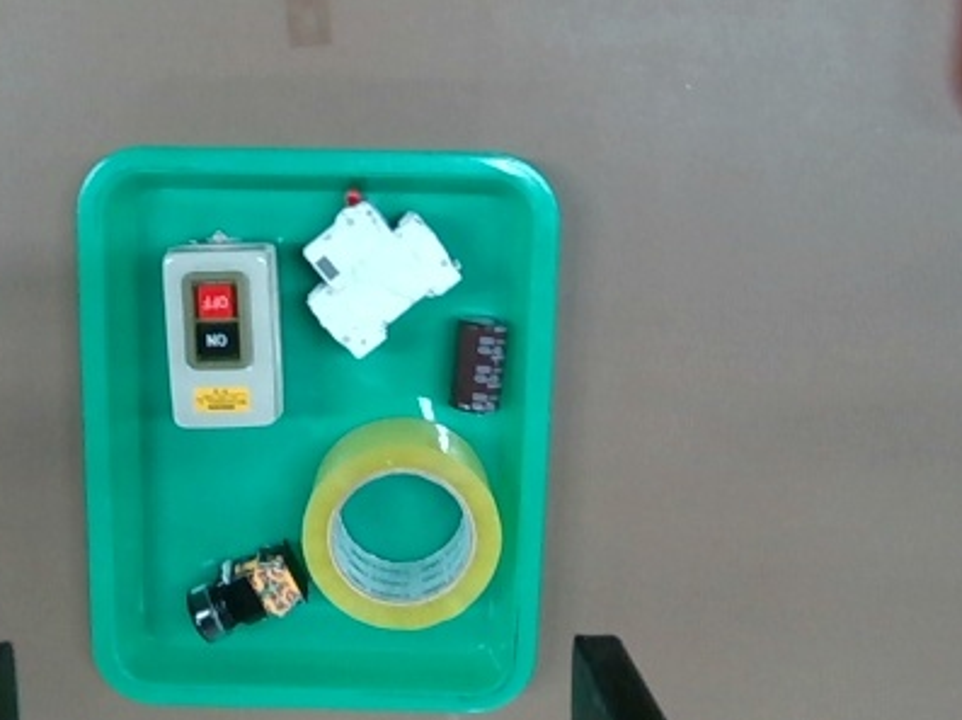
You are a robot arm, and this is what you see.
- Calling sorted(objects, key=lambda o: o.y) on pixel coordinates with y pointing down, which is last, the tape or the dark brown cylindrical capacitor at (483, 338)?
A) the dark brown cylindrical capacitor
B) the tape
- B) the tape
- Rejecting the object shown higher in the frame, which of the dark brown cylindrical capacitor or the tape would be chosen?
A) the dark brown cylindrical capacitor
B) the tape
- B) the tape
